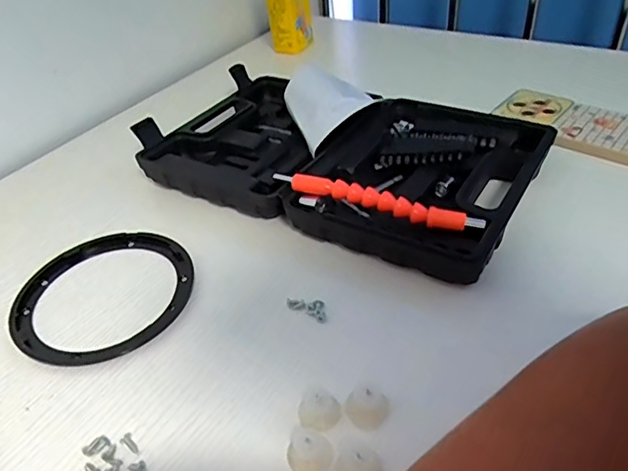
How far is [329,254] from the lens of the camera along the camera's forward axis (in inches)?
16.54

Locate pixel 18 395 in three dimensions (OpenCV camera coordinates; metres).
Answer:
(-0.190, 0.103, 0.339)

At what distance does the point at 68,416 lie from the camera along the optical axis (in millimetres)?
326

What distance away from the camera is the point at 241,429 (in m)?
0.304

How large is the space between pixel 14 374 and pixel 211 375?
5.32 inches

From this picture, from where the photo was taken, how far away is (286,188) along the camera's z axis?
43.2 centimetres

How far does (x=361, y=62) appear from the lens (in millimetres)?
1031

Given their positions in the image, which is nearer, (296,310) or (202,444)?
(202,444)

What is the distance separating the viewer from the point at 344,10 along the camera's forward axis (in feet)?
3.611

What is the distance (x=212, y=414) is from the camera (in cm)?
31.2

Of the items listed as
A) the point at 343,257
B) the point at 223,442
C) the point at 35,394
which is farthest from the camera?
the point at 343,257

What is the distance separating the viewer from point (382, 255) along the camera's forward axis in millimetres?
397

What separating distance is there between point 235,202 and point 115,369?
168 millimetres

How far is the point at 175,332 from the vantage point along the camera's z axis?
1.222 feet

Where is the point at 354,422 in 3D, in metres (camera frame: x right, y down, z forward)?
(0.023, 0.108, 0.306)

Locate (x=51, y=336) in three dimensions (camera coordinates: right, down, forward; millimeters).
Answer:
(-188, 72, 377)

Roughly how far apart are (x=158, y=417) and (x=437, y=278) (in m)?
0.208

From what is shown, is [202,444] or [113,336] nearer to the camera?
[202,444]

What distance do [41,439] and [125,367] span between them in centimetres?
6.2

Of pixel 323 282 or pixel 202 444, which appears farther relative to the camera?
pixel 323 282

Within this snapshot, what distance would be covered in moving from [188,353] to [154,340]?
3.2 centimetres

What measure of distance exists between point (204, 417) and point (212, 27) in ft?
3.320

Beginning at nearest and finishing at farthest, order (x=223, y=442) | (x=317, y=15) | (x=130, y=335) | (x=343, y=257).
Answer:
(x=223, y=442)
(x=130, y=335)
(x=343, y=257)
(x=317, y=15)
